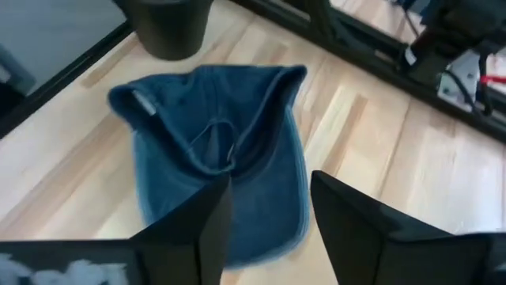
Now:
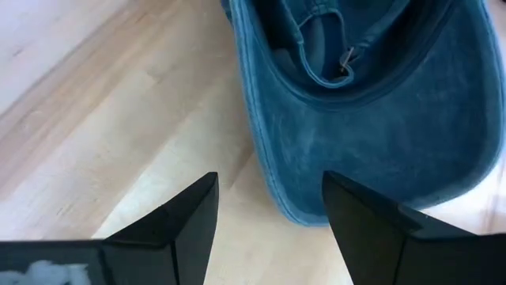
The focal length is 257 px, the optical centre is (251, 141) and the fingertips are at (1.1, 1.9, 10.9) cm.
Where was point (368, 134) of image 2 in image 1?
[243, 204]
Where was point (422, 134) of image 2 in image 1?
[275, 205]
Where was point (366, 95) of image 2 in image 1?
[246, 176]
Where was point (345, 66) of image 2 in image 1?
[230, 157]
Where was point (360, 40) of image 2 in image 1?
[236, 141]
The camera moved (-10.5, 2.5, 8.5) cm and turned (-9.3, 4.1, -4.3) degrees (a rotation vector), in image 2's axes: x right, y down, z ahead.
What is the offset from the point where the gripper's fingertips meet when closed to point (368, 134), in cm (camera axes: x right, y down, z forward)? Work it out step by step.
In image 1: (243, 204)
Lens distortion: small
Corrected for the turn = (243, 204) rotated by (9.3, -4.1, 4.3) degrees = (222, 160)
Parallax in x = 222 - 368 = -146 px
Pixels from centre = 222 - 251 = -29 px
Depth = (focal length * move right - pixels from centre * move ahead) / parallax = (257 * (-10.5) - (-29) * 8.5) / (-146) = (-2698.5 - (-246.5)) / (-146) = -2452 / (-146) = 16.8 cm
Right of the camera = (x - centre x) * depth / focal length = (368 - 251) * 16.8 / 257 = 7.6 cm
Down from the camera = (y - centre y) * depth / focal length = (134 - 141) * 16.8 / 257 = -0.5 cm
Offset = (right, down, depth) - fingertips = (7.6, -0.5, 16.8) - (1.1, 1.9, 10.9) = (6.5, -2.4, 5.9) cm
Between the fingers? no
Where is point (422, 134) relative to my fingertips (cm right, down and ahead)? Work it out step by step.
In image 1: (275, 205)
Lens distortion: small
Corrected for the turn = (275, 205) rotated by (9.3, -4.1, 4.3) degrees = (253, 163)
Parallax in x = 253 - 422 = -169 px
Pixels from centre = 253 - 251 = 2 px
Depth = (focal length * move right - pixels from centre * move ahead) / parallax = (257 * (-10.5) - 2 * 8.5) / (-169) = (-2698.5 - 17) / (-169) = -2715.5 / (-169) = 16.1 cm
Right of the camera ~ 10.9 cm
Down from the camera ~ -0.4 cm
Offset = (right, down, depth) - fingertips = (10.9, -0.4, 16.1) - (1.1, 1.9, 10.9) = (9.8, -2.3, 5.2) cm
Between the fingers? no
